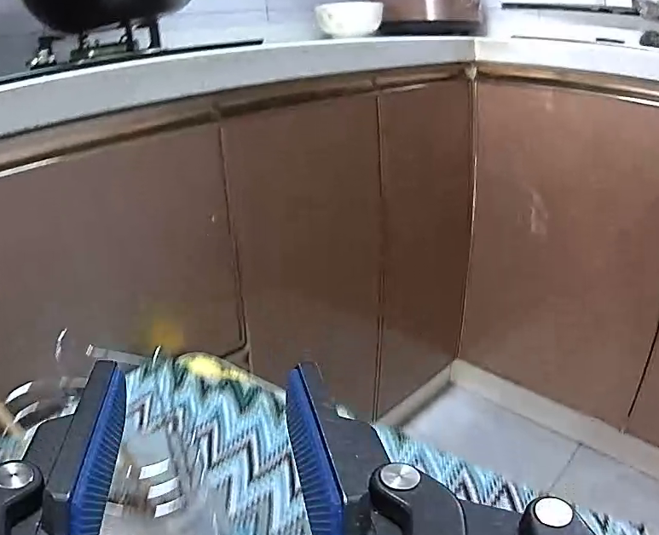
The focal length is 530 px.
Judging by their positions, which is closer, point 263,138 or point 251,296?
point 263,138

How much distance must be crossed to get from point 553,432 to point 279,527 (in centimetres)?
90.7

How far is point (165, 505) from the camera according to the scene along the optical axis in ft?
0.965

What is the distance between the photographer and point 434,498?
0.080 metres

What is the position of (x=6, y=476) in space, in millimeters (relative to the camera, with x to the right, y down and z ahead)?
(-50, 35, 68)

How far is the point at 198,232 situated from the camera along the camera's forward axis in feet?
1.953

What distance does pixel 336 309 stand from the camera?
82.9cm

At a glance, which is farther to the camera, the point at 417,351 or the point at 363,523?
the point at 417,351

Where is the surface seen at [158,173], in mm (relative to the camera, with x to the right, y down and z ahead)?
(-181, -101, 534)

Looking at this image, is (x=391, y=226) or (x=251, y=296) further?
(x=391, y=226)

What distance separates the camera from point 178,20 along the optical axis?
107.0 centimetres

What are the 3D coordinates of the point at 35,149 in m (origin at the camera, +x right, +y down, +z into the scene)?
(-0.270, -0.111, 0.427)

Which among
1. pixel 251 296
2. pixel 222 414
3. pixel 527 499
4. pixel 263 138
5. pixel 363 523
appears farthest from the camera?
pixel 251 296

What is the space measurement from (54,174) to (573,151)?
83.9 centimetres

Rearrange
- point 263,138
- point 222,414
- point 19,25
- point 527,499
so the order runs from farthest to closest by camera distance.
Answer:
point 19,25, point 263,138, point 222,414, point 527,499

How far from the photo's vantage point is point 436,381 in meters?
1.194

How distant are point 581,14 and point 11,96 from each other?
138.3cm

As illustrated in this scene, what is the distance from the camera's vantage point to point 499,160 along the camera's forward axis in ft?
3.248

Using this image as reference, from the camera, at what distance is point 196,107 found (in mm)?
545

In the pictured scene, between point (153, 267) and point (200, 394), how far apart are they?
0.152 m

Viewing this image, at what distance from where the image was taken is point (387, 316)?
948 mm

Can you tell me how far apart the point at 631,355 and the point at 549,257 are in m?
0.260

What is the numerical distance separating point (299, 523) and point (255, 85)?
471 millimetres
